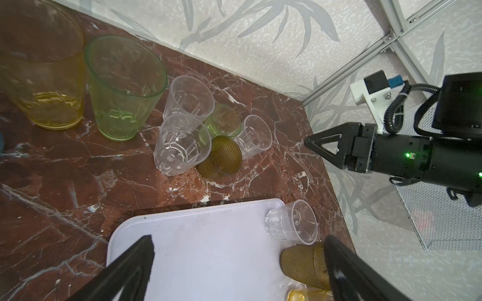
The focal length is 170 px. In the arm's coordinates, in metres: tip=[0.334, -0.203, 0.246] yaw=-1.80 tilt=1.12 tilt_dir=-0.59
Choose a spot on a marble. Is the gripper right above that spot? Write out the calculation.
Marble: at (79, 181)
Going straight down, the gripper lands at: (147, 254)
Error right in the picture ~ -0.110 m
Error up in the picture ~ 0.086 m
Picture right, in the arm's axes = (cos(yaw), sin(yaw)) = (cos(-1.80), sin(-1.80)) = (-0.227, -0.974)
Picture up, in the arm's axes = (-sin(yaw), cos(yaw)) = (0.974, -0.227)
Move = error right * picture right + error up * picture up = -0.110 * (-0.227, -0.974) + 0.086 * (0.974, -0.227) = (0.109, 0.088) m
New position = tip + move = (0.334, -0.203) + (0.109, 0.088) = (0.443, -0.115) m
Distance to move = sqrt(0.109**2 + 0.088**2) = 0.140 m
Lined up (within 0.02 m)? 0.140 >= 0.02, so no
